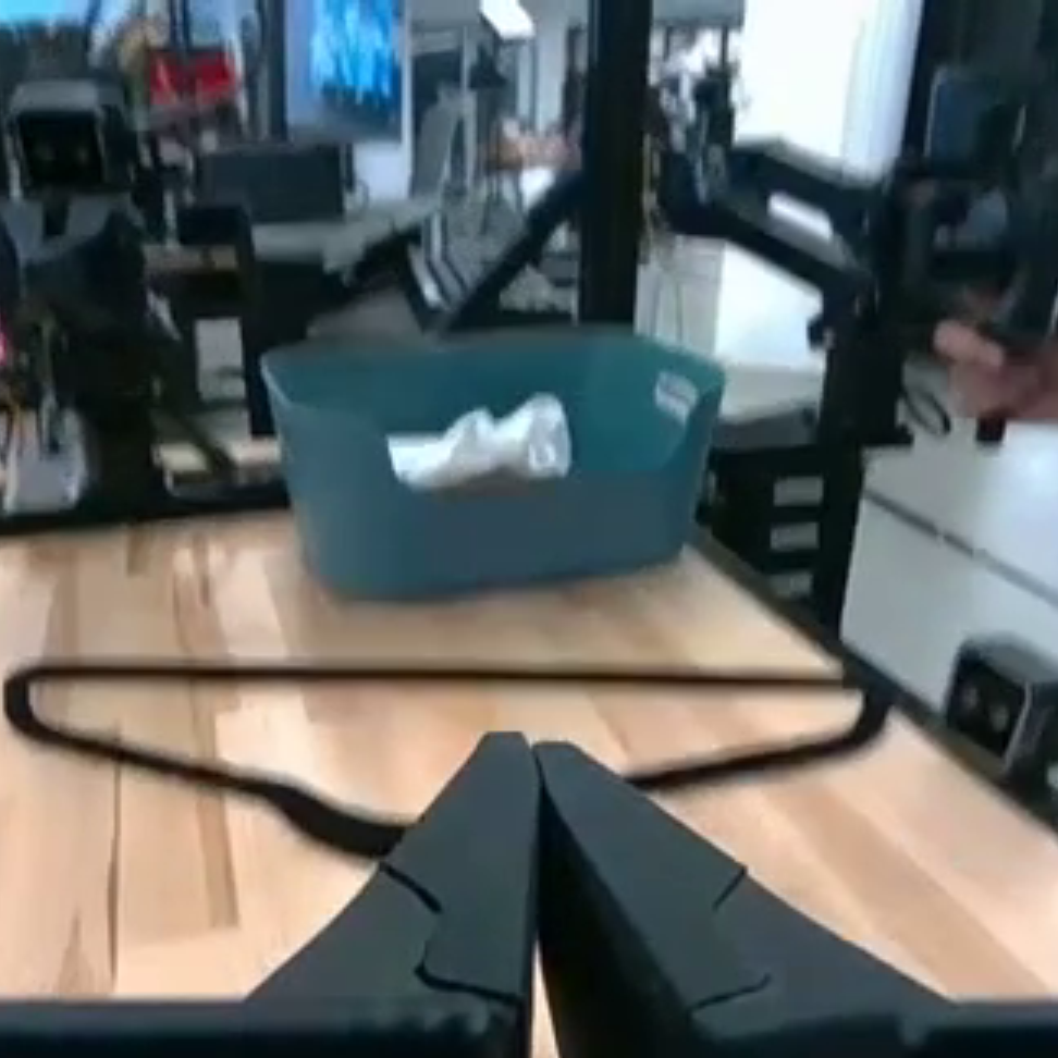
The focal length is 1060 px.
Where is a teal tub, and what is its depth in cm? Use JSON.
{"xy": [491, 520], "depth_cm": 61.4}
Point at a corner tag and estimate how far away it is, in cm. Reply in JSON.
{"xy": [677, 396], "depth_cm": 67.0}
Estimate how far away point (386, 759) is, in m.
0.464
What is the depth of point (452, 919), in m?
0.068
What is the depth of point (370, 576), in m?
0.619
